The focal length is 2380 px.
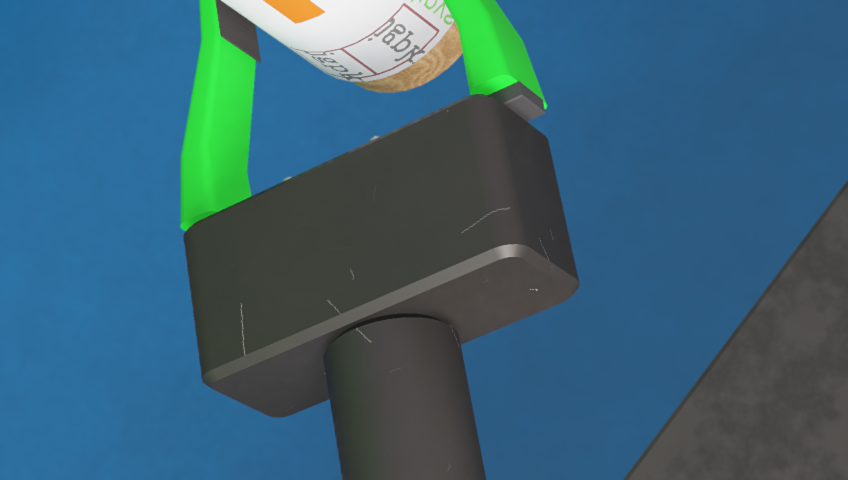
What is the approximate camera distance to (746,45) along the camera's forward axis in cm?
181.6

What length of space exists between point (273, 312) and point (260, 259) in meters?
0.020

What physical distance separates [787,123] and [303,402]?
3.494 ft

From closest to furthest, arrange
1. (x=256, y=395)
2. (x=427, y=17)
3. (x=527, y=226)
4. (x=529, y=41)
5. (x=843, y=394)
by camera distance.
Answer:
(x=527, y=226)
(x=256, y=395)
(x=427, y=17)
(x=843, y=394)
(x=529, y=41)

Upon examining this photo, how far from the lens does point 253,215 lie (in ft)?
2.540

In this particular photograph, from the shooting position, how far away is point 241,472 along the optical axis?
5.653ft

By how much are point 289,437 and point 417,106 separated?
0.273m

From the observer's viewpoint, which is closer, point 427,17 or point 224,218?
point 224,218

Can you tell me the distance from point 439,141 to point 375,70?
0.106 meters

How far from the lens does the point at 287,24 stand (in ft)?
2.667

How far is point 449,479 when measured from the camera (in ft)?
2.344

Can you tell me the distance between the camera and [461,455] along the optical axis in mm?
722

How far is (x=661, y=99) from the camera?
1.804 m

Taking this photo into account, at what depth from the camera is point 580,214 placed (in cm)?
177.8

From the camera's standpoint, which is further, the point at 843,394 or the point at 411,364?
the point at 843,394

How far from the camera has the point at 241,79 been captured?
83.4 centimetres

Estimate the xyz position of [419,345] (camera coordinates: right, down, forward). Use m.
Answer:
(-0.001, 0.033, 0.735)

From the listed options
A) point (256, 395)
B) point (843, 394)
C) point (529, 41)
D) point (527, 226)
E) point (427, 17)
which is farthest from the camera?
point (529, 41)

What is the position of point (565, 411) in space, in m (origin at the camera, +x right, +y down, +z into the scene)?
(0.103, 0.125, 1.731)

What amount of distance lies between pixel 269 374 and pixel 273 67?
1.071 metres

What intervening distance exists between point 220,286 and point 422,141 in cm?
8.3

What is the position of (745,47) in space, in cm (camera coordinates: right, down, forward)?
(24.5, -14.7, 181.6)
